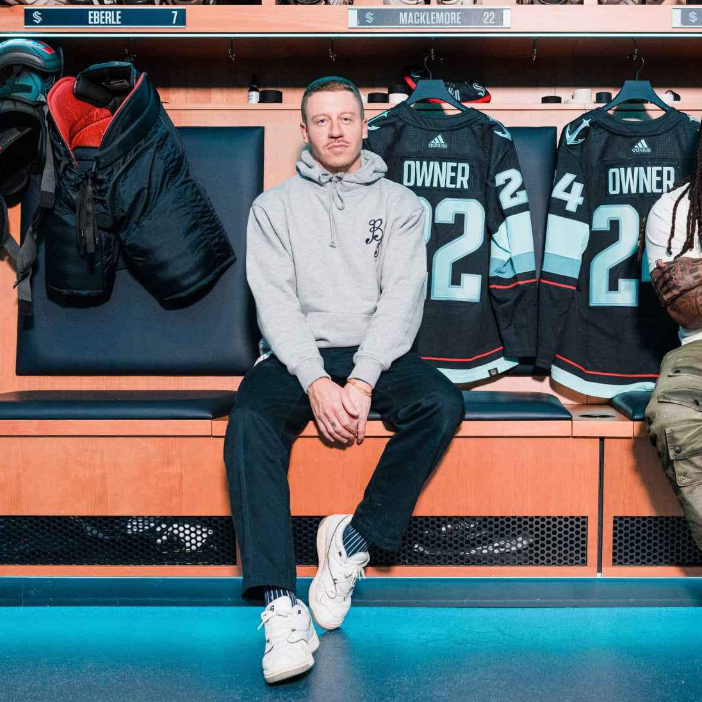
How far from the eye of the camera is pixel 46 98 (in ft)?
6.71

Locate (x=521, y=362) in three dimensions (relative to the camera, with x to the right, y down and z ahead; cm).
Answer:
(51, 4, 212)

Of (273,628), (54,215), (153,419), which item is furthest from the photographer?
(54,215)

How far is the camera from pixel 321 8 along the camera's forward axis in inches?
83.8

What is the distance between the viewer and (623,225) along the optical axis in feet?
6.65

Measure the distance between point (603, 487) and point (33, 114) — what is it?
1.79 meters

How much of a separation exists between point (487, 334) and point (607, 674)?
103cm

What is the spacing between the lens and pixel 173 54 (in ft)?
7.76

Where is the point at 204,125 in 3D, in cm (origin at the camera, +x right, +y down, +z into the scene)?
(-45, -69, 218)

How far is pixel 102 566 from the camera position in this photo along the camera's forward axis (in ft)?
5.44

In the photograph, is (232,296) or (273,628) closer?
(273,628)

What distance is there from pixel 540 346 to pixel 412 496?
78 centimetres

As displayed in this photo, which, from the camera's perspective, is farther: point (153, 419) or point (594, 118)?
point (594, 118)

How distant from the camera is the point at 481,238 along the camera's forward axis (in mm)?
2060

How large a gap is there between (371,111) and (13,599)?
1643mm

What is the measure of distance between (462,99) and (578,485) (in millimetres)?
1250

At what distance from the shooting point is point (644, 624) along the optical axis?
4.90 feet

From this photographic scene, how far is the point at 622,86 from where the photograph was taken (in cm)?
233

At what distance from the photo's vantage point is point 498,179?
6.73 feet

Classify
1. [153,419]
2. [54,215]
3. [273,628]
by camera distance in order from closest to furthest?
1. [273,628]
2. [153,419]
3. [54,215]

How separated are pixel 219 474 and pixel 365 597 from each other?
43cm

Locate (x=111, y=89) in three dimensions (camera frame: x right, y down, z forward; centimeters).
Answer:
(-72, -78, 212)

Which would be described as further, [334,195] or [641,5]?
[641,5]
